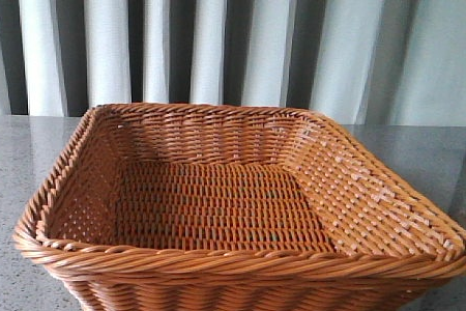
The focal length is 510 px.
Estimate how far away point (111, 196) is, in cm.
43.1
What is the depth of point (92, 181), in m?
0.396
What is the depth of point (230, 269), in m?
0.237
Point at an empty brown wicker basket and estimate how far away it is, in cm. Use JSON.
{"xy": [248, 260], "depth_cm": 23.9}
